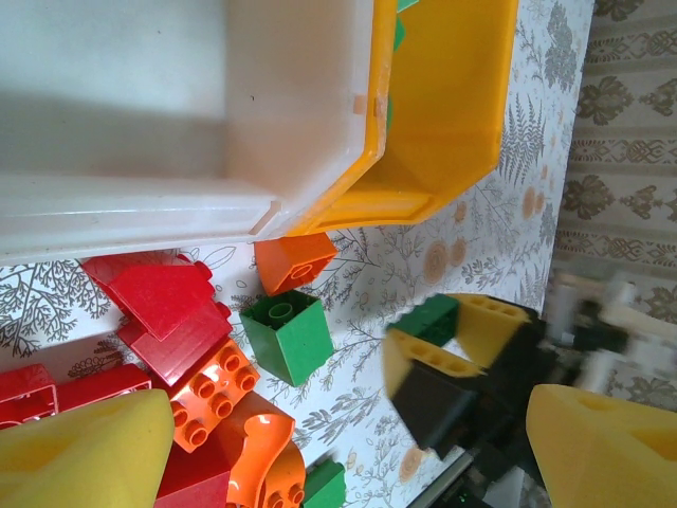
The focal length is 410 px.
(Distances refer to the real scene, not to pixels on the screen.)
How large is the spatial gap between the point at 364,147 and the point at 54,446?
12.3 centimetres

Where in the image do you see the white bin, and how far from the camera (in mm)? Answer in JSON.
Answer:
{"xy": [138, 201], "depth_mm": 131}

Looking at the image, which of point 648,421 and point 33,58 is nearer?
point 648,421

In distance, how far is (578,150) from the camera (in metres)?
0.629

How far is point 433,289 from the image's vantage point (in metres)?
0.370

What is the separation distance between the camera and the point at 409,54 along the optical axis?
0.845ft

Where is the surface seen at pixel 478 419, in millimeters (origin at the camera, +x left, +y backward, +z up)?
(-71, -212, -85)

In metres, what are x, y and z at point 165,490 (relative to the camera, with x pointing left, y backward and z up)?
(0.075, -0.174, -0.101)

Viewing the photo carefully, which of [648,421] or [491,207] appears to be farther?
[491,207]

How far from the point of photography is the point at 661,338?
0.182 meters

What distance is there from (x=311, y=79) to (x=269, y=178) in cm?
4.5

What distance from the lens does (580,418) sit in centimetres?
7.3

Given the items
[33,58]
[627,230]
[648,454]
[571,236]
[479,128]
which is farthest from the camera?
[571,236]

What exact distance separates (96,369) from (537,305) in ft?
1.951

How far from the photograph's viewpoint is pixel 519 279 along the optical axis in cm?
53.5

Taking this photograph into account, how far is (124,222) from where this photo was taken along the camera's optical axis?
0.432ft

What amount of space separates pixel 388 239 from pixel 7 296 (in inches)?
8.84

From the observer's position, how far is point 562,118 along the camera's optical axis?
0.543 meters
